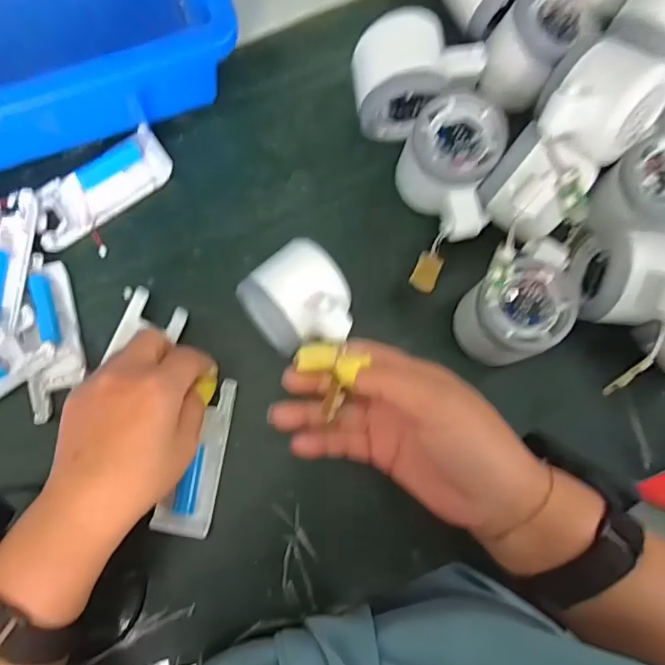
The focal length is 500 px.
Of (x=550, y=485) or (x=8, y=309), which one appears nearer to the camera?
(x=550, y=485)

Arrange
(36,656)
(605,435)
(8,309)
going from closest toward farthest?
(36,656) → (8,309) → (605,435)

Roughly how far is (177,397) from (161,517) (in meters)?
0.101

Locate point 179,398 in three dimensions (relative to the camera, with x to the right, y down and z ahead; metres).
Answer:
(-0.088, 0.038, 0.272)

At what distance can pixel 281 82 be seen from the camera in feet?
1.315

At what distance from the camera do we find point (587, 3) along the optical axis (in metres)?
0.385

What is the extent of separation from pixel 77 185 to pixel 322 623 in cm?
34.2

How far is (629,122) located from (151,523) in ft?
1.275

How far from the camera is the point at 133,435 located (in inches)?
9.74

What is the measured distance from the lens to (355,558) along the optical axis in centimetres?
32.6

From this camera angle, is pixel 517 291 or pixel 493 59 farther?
pixel 493 59

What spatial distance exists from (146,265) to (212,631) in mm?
263

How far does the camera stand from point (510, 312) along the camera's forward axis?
333 mm

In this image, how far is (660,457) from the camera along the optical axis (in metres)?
0.367

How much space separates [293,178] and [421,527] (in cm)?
26.7

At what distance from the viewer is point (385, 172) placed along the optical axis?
1.292ft

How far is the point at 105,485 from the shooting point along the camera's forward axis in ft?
0.776

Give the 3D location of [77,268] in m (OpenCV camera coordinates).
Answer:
(-0.185, -0.045, 0.349)

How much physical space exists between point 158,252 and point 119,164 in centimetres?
6.7

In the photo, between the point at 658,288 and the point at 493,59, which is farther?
the point at 493,59

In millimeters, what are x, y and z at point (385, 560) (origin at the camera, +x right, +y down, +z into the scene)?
(35, 158, 330)

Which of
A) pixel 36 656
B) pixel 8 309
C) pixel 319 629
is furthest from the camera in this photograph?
pixel 8 309

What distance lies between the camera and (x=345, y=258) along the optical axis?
0.378 meters
